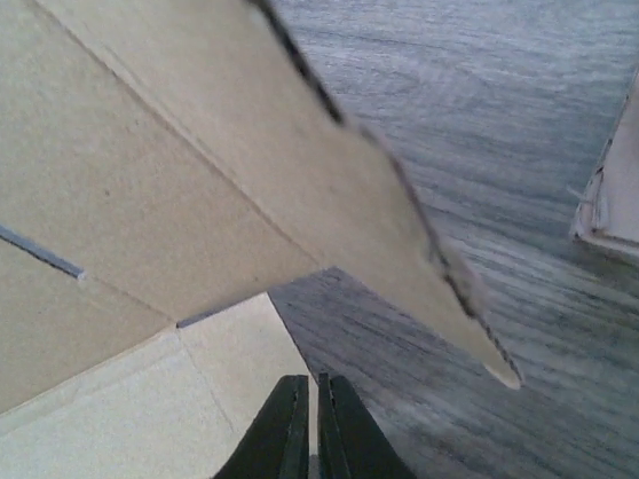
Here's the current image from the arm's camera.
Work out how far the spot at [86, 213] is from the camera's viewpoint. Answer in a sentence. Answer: It's 9.3 cm away.
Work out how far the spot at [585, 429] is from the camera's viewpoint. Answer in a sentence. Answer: It's 13.2 cm away.
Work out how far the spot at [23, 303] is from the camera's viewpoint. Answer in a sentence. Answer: It's 11.4 cm away.
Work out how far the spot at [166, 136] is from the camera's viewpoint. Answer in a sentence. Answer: It's 8.2 cm away.
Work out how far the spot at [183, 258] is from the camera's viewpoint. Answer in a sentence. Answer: It's 10.6 cm away.
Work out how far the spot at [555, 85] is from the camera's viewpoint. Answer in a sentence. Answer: It's 18.7 cm away.
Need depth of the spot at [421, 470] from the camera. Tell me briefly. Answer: 14.4 cm from the camera.
